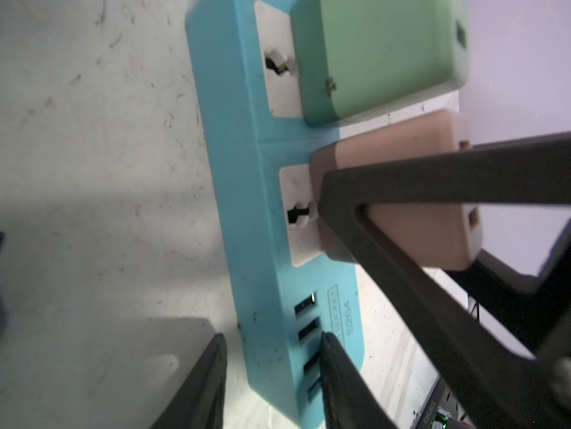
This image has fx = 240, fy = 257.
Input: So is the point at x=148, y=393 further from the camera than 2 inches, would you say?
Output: Yes.
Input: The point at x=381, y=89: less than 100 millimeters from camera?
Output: Yes.
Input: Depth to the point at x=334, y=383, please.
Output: Approx. 7.6 centimeters.
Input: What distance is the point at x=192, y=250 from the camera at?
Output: Approx. 9.2 centimeters.
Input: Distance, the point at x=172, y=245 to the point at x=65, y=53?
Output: Approx. 6.1 centimeters.
